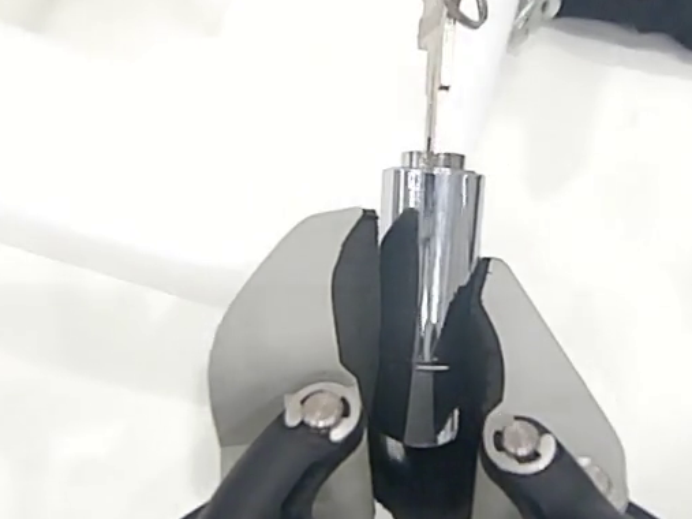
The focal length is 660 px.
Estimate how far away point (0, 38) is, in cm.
15.3
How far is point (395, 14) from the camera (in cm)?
16.8
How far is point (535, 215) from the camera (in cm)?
19.9
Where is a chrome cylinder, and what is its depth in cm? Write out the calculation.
Position in the image: (429, 185)
Endpoints: (420, 447), (433, 154)
Apparent size = √((433 - 420)² + (447 - 154)²) = 293 px
Real size ≈ 5.1 cm
Depth = focal length · real size / apparent size = 660 · 5.1 / 293 = 11.5 cm
